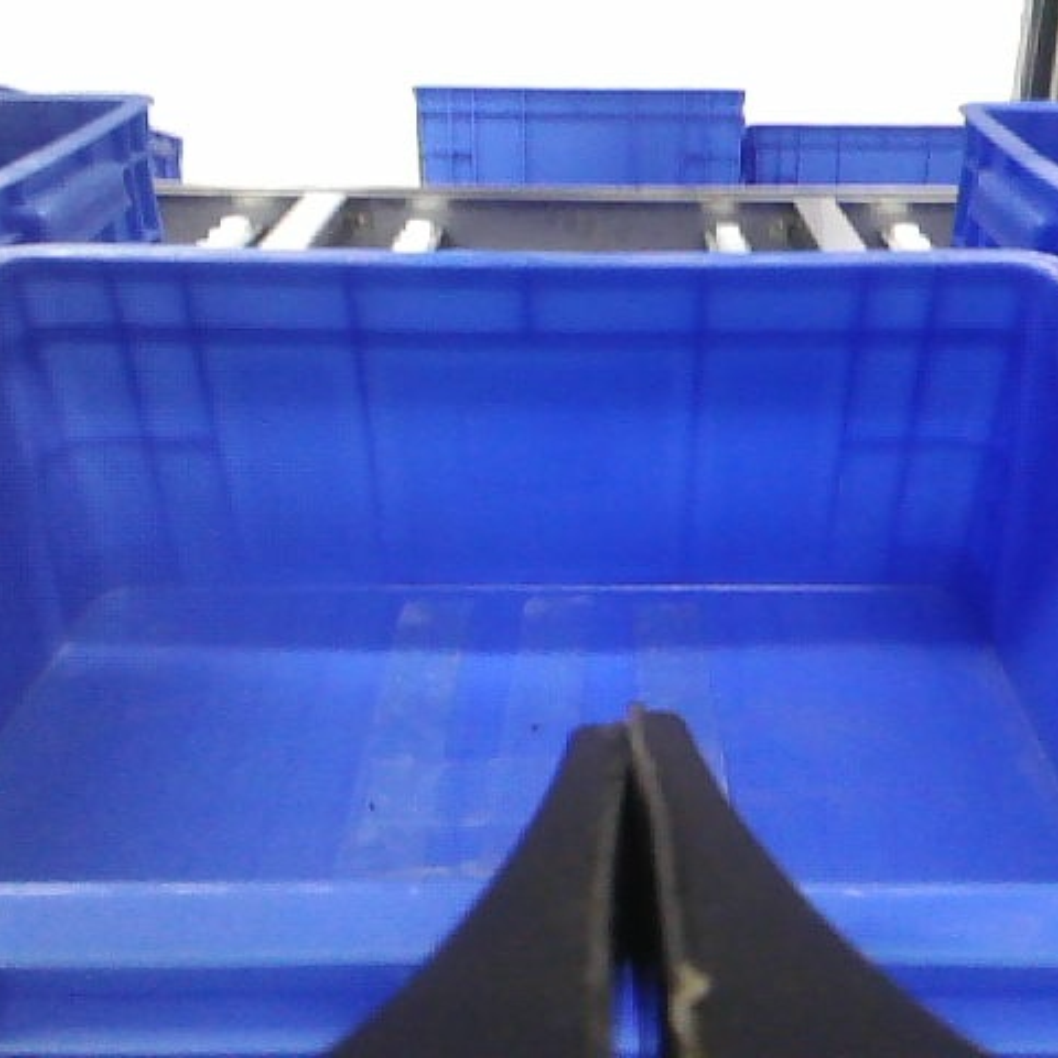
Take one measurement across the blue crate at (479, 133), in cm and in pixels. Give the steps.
Physical span ~ 43.1 cm
Edge pixels: (419, 136), (741, 136)
Span in the image = 741 - 419 = 322 px
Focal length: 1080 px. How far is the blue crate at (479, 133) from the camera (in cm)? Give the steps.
Depth = focal length * physical span / span in the image = 1080 * 43.1 / 322 = 144.6 cm
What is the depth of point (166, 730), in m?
0.425
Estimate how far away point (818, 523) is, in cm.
48.9
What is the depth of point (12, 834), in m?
0.379
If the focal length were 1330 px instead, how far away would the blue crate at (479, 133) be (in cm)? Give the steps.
Depth = focal length * physical span / span in the image = 1330 * 43.1 / 322 = 178.0 cm
